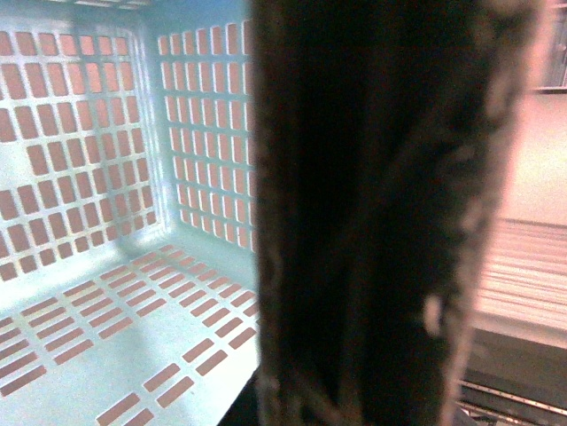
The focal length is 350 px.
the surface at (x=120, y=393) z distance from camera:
21.1 centimetres
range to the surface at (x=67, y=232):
28.3 centimetres
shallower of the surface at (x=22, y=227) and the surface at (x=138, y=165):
the surface at (x=22, y=227)
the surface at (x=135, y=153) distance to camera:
30.3 centimetres
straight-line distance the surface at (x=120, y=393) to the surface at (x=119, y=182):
16.8 centimetres
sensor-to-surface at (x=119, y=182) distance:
30.0 centimetres
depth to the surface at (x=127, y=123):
29.0 centimetres
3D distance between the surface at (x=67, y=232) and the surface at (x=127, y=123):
10.0 centimetres
